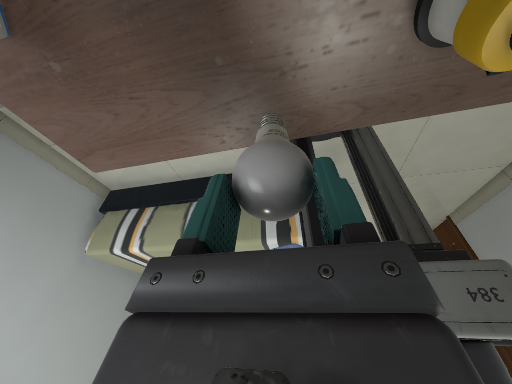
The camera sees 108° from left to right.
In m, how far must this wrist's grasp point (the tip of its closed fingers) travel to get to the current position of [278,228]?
1.038

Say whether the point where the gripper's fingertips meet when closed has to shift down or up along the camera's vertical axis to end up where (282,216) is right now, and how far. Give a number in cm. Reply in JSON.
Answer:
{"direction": "down", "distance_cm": 1.9}

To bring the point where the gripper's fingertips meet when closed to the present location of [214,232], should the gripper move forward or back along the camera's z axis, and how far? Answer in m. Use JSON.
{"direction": "back", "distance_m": 0.033}

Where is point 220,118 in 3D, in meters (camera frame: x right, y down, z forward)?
(-0.063, -0.130, 0.332)

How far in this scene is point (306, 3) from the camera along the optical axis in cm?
21.3

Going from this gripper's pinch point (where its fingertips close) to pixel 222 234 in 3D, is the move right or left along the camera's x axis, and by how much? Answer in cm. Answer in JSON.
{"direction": "left", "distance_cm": 3.1}

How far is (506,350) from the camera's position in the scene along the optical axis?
5.284 feet

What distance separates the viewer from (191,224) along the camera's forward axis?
96mm

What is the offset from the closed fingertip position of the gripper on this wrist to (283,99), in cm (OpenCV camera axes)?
(3.3, -14.6, 17.1)

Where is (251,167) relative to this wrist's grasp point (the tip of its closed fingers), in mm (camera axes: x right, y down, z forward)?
(-14, -11, -19)

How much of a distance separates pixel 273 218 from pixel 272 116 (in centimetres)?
9.3

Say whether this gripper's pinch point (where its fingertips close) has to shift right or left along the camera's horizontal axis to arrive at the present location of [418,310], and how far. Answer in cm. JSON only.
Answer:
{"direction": "right", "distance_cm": 2.8}

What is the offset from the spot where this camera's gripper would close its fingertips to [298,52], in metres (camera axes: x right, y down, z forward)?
(0.046, -0.184, 0.120)

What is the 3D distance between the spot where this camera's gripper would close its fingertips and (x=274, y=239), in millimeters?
1029

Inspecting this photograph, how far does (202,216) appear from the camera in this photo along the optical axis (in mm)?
98

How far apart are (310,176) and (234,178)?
0.049 metres

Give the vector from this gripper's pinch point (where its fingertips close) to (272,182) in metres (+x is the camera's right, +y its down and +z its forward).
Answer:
(-0.002, -0.002, -0.023)

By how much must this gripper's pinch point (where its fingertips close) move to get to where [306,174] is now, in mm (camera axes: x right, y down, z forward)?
(19, -7, -17)

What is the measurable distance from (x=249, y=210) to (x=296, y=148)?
0.165 feet

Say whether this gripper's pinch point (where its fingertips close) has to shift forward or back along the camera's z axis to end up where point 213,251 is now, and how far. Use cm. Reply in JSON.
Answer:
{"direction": "back", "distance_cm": 3.7}
